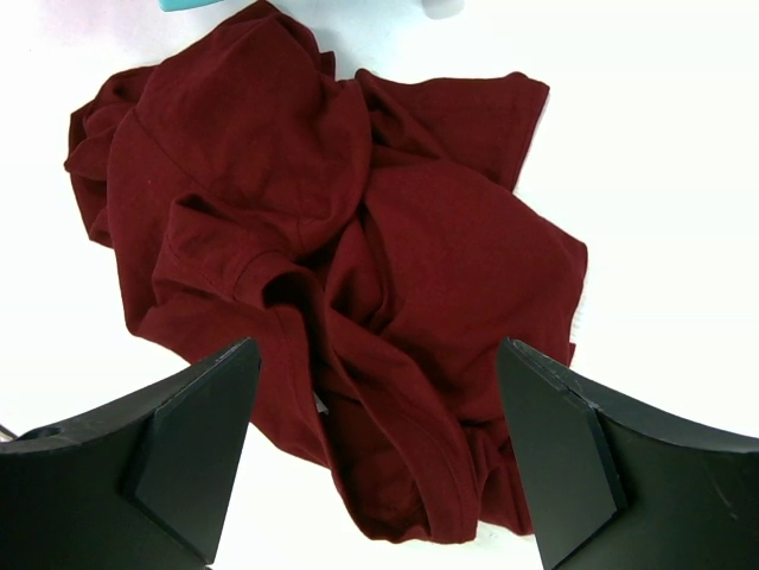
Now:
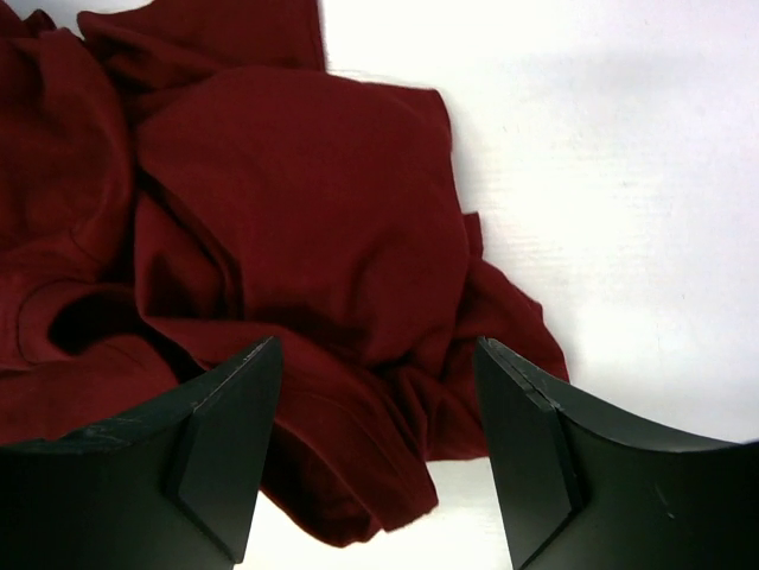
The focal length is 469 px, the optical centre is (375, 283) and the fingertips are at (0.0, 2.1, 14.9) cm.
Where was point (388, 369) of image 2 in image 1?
[469, 426]
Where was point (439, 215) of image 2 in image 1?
[556, 336]
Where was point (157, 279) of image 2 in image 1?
[344, 284]
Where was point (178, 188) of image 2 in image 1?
[385, 228]
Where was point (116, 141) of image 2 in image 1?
[360, 177]
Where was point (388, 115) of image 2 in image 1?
[552, 251]
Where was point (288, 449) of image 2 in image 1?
[354, 450]
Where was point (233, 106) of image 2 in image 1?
[448, 191]
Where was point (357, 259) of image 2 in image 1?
[488, 340]
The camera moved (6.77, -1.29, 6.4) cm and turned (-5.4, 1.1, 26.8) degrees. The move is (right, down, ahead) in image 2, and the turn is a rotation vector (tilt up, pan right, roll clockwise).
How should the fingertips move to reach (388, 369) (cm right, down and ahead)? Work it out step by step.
In image 1: (469, 426)
Lens distortion: small
Without the rotation = (469, 426) rotated by (5.4, -1.1, -26.8) degrees = (501, 326)
Parallax in x = 501 - 388 = 113 px
Pixels from centre = 501 - 375 = 126 px
Depth = (focal length * move right - pixels from centre * move ahead) / parallax = (469 * 6.77 - 126 * 6.4) / 113 = (3175.13 - 806.4) / 113 = 2368.73 / 113 = 21.0 cm
Right of the camera = (x - centre x) * depth / focal length = (388 - 375) * 21.0 / 469 = 0.6 cm
Down from the camera = (y - centre y) * depth / focal length = (369 - 283) * 21.0 / 469 = 3.9 cm
Offset = (right, down, depth) - fingertips = (0.6, 3.9, 21.0) - (0.0, 2.1, 14.9) = (0.6, 1.8, 6.1) cm
Would the fingertips close on that exact spot? no
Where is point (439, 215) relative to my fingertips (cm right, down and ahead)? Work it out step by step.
In image 1: (556, 336)
Lens distortion: small
Without the rotation = (556, 336) rotated by (5.4, -1.1, -26.8) degrees = (541, 208)
Parallax in x = 541 - 439 = 102 px
Pixels from centre = 541 - 375 = 166 px
Depth = (focal length * move right - pixels from centre * move ahead) / parallax = (469 * 6.77 - 166 * 6.4) / 102 = (3175.13 - 1062.4) / 102 = 2112.73 / 102 = 20.7 cm
Right of the camera = (x - centre x) * depth / focal length = (439 - 375) * 20.7 / 469 = 2.8 cm
Down from the camera = (y - centre y) * depth / focal length = (215 - 283) * 20.7 / 469 = -3.0 cm
Offset = (right, down, depth) - fingertips = (2.8, -3.0, 20.7) - (0.0, 2.1, 14.9) = (2.8, -5.1, 5.8) cm
Would the fingertips close on that exact spot? no
